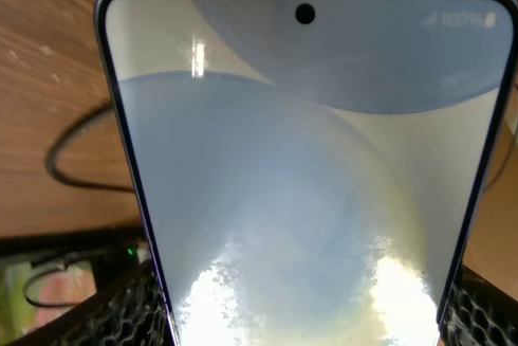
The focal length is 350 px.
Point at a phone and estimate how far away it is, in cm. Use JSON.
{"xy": [311, 91], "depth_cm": 6.5}
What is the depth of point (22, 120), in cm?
16.7
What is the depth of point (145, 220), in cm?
7.7
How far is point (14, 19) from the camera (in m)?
0.113
